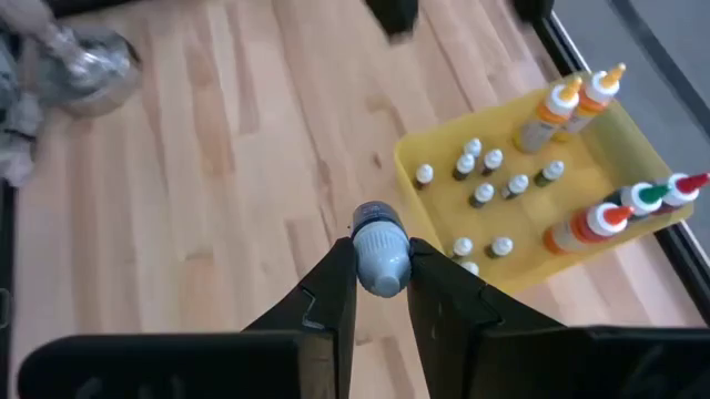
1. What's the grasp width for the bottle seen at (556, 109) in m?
0.032 m
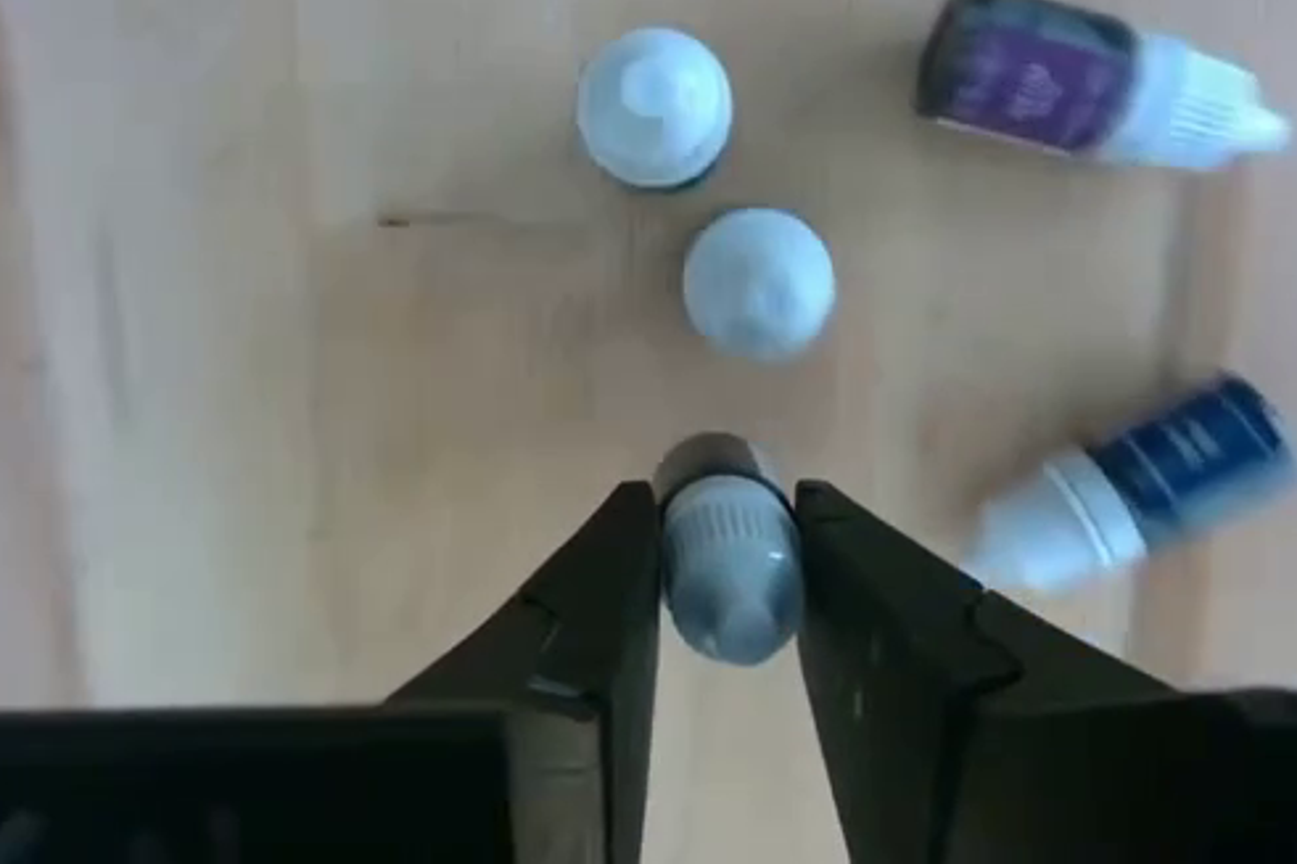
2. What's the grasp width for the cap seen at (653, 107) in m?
0.017 m
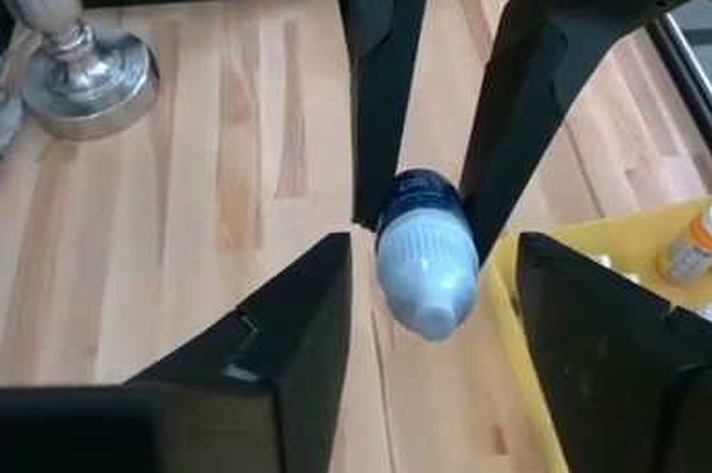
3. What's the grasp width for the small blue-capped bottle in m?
0.017 m
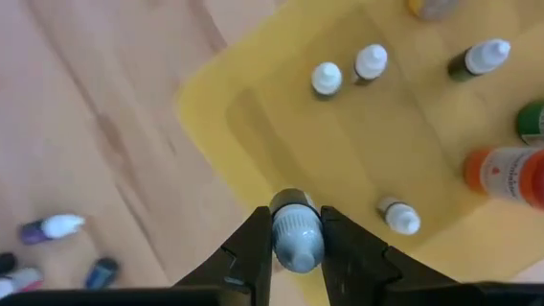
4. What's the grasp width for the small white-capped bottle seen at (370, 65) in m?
0.019 m
